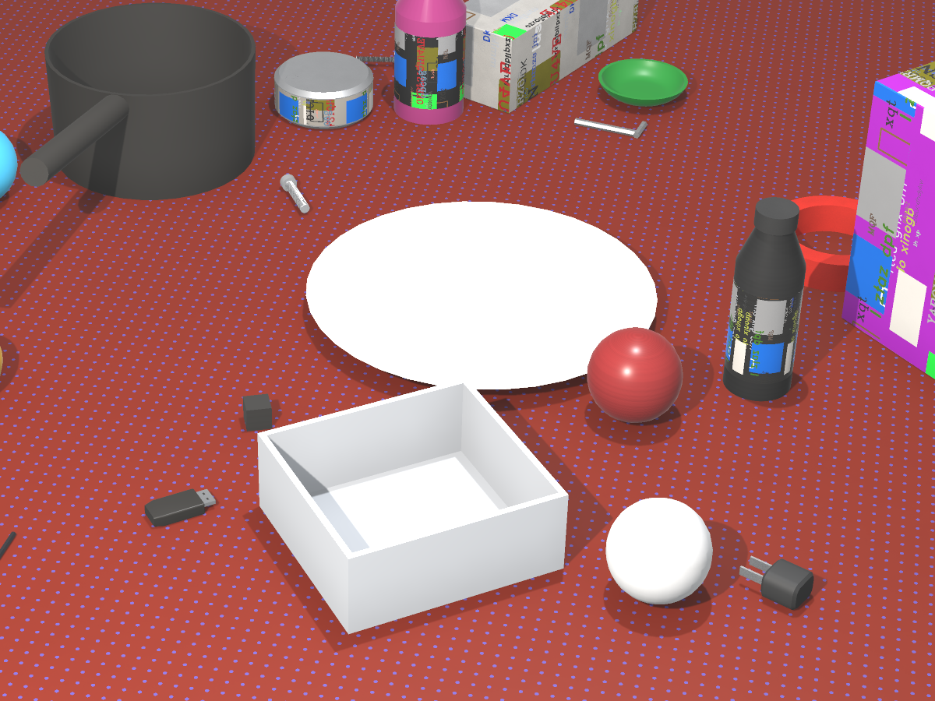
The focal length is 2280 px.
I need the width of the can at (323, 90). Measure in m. Looks like 0.08m.
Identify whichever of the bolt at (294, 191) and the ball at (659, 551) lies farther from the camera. I think the bolt.
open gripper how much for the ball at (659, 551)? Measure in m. About 0.07m across.
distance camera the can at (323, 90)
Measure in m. 1.93m or so.
